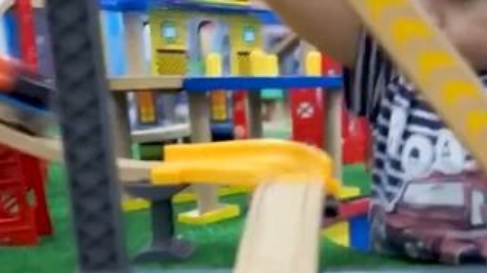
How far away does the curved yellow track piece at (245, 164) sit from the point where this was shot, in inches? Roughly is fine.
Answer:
30 in
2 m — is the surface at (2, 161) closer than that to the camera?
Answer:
Yes
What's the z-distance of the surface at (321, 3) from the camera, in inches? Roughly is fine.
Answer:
30 in
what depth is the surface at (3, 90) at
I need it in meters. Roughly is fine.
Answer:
0.96 m
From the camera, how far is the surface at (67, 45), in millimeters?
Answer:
614 mm
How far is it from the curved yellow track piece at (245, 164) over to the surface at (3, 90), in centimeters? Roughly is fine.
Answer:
27 cm
